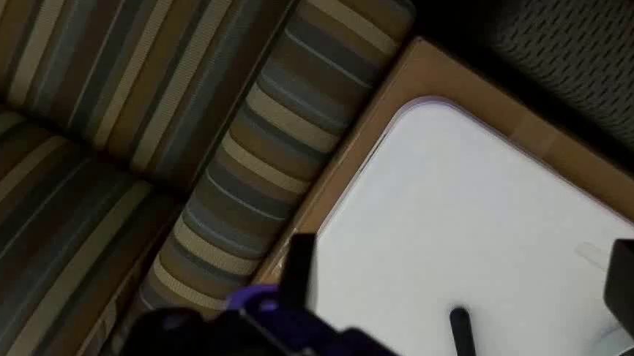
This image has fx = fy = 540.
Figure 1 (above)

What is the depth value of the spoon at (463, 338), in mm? The spoon at (463, 338) sits about 645 mm away.
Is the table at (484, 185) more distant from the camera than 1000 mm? no
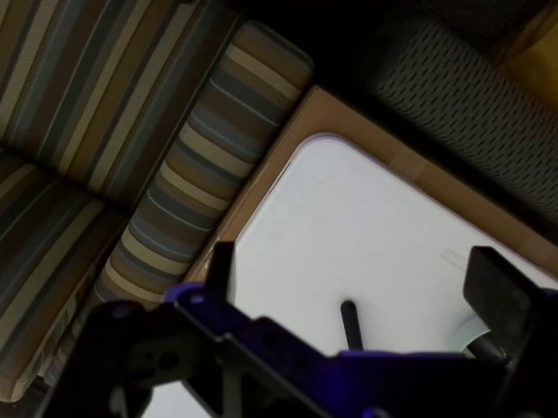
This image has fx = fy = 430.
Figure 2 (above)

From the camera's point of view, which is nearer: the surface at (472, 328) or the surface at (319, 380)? the surface at (319, 380)
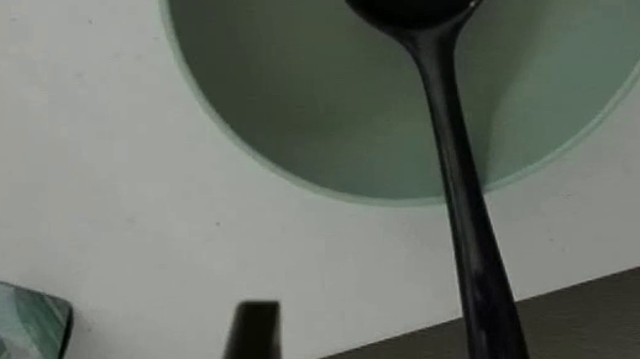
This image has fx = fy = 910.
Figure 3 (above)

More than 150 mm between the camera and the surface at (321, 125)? yes
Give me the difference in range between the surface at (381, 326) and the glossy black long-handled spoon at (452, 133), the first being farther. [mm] 130 mm more distance.
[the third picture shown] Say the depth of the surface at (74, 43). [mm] I'd estimate 336 mm.
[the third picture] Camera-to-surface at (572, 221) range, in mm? Looks like 386 mm.
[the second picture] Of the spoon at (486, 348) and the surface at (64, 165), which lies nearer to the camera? The spoon at (486, 348) is closest.
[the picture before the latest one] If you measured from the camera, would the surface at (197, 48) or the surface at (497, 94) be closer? That's the surface at (497, 94).
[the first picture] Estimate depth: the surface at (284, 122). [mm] The depth is 679 mm.
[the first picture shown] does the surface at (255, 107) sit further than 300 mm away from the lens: yes
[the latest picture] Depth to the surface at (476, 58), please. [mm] The depth is 323 mm.
